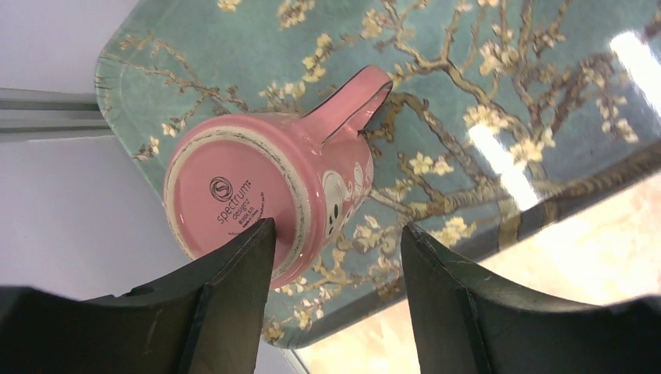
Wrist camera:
[request] farther from camera: pixel <559, 102> or pixel <386, 254>?
[reply] Pixel <386, 254>.
[request] What is the depth value of pixel <512, 144>?
[reply] 219 mm.
[request] Find the depth of pixel <524, 160>.
[reply] 219 mm.
[request] What's the z-distance of pixel <241, 294> from the camera?
[reply] 97 mm.
[request] Determine whether pixel <392, 323> is located at a distance greater than 200 mm from the camera.
[reply] Yes.
[request] Camera distance of pixel <252, 40>?
[reply] 257 mm.
[request] Distance, pixel <252, 40> to pixel <392, 323>?
[reply] 251 mm.
